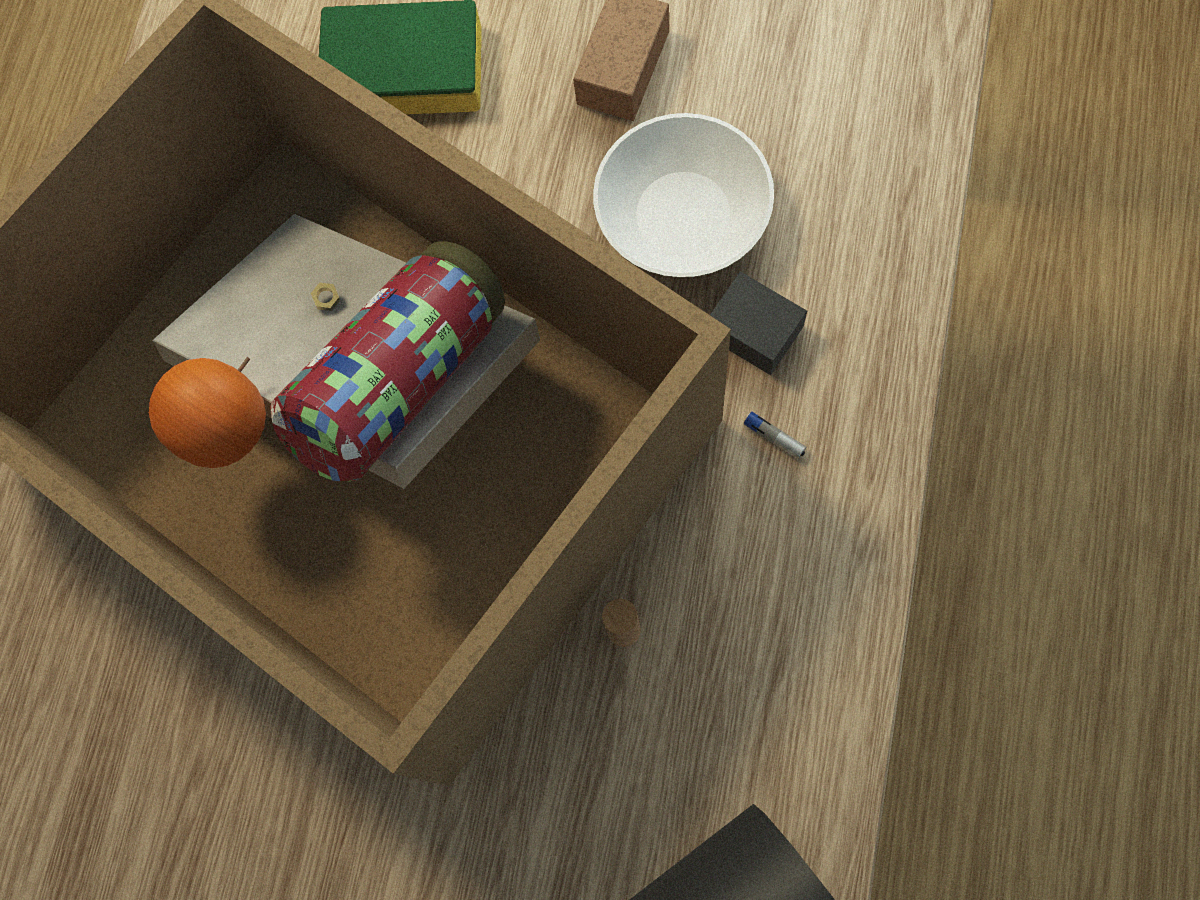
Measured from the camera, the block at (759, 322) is 89 centimetres away.
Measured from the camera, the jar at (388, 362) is 76 centimetres away.
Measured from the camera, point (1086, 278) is 163 centimetres away.
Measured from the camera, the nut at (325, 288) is 87 centimetres away.
